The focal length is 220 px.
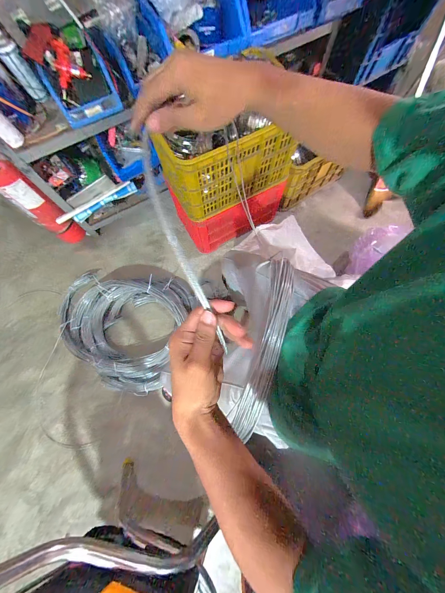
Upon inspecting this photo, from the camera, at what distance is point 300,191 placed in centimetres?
128.3

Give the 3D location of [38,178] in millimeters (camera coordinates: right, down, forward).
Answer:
(-792, -507, 950)

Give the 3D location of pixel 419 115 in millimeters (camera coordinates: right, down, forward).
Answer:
(226, -208, 253)

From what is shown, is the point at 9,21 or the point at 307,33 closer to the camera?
the point at 9,21

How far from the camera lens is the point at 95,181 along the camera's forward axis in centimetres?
109.1

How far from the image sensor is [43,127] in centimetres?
84.6

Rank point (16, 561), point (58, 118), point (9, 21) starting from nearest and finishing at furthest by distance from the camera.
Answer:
point (16, 561), point (9, 21), point (58, 118)

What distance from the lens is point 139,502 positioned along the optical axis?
39.69 inches

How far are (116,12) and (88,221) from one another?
839mm

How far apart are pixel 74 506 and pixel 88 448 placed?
233 millimetres

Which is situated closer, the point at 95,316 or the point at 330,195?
the point at 95,316

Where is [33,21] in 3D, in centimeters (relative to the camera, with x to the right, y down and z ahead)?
(-61.5, -89.1, 71.6)

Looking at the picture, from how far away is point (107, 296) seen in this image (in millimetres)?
1161

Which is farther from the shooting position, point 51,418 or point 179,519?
point 51,418

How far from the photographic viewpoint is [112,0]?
741mm

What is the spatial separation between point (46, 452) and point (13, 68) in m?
1.723

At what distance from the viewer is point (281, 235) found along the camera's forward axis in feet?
3.755

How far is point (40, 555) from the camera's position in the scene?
18.68 inches

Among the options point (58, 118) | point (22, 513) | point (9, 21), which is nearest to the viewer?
point (9, 21)

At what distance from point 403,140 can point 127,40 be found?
3.530 ft

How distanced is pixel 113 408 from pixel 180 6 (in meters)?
1.709

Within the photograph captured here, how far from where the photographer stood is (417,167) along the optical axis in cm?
25.9

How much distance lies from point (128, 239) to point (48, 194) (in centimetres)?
41.7
